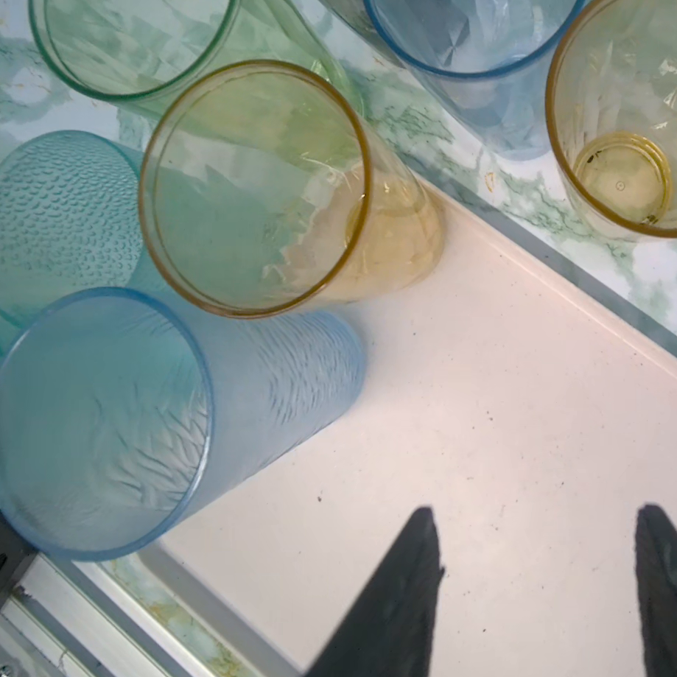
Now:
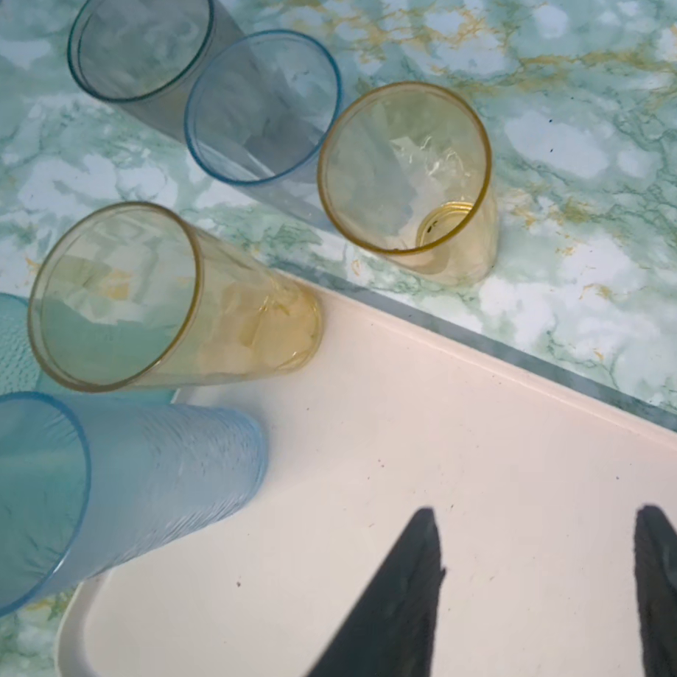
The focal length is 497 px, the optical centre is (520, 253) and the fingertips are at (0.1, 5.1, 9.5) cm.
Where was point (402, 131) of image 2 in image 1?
[654, 34]
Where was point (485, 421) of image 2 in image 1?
[616, 401]
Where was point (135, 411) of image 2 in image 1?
[253, 328]
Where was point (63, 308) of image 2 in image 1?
[180, 182]
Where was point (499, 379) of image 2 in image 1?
[641, 358]
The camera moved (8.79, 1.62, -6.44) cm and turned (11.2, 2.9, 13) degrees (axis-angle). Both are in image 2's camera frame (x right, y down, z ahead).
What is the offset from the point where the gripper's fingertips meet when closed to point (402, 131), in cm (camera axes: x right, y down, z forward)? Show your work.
Match in image 1: (654, 34)
Lens distortion: small
With the camera's turn undone = (654, 34) rotated by (-11.2, -2.9, -13) degrees = (582, 124)
Disparity in x = 582 − 402 = 180 px
Pixels from centre = 582 − 520 = 62 px
Depth = (focal length × move right − pixels from centre × move ahead) / disparity = (497 × 8.79 − 62 × (-6.44)) / 180 = (4368.63 − (-399.28)) / 180 = 4767.91 / 180 = 26.5 cm
Right of the camera ≈ -6.3 cm
Down from the camera ≈ -6.1 cm
From the fingertips = (right, down, depth) − fingertips = (-6.3, -6.1, 26.5) − (0.1, 5.1, 9.5) = (-6.4, -11.2, 17.0) cm
Between the fingers? no
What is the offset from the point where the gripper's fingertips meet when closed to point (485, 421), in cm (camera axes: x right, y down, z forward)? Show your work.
Match in image 1: (616, 401)
Lens distortion: small
With the camera's turn undone = (616, 401) rotated by (-11.2, -2.9, -13) degrees = (641, 486)
Disparity in x = 641 − 485 = 156 px
Pixels from centre = 641 − 520 = 121 px
Depth = (focal length × move right − pixels from centre × move ahead) / disparity = (497 × 8.79 − 121 × (-6.44)) / 156 = (4368.63 − (-779.24)) / 156 = 5147.87 / 156 = 33.0 cm
Right of the camera ≈ -2.3 cm
Down from the camera ≈ 10.4 cm
From the fingertips = (right, down, depth) − fingertips = (-2.3, 10.4, 33.0) − (0.1, 5.1, 9.5) = (-2.4, 5.3, 23.5) cm
Between the fingers? no
